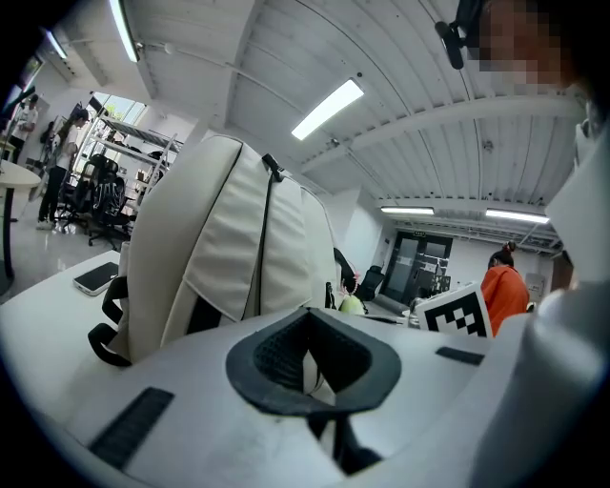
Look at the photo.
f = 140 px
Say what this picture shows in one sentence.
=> It shows a wide-angle view from a gripper of a light-coloured bag on a white table in a busy workspace.
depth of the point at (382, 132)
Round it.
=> ~1.5 m.
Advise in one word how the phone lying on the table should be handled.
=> Gently
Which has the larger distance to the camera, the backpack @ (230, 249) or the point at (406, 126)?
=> The point at (406, 126).
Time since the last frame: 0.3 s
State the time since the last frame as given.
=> 0.3 s
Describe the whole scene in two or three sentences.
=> A fisheye view shows a bright indoor workspace with a white ceiling and long strip lights. A pale backpack stands on a white surface near a phone, with part of the gripper in the foreground. People, office chairs and metal shelving are visible in the background.
